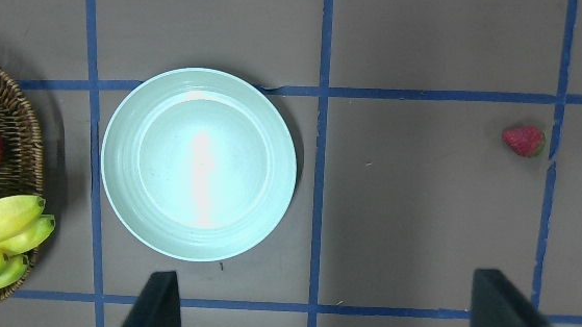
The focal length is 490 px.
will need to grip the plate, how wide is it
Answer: Approx. 200 mm.
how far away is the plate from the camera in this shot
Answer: Approx. 511 mm.
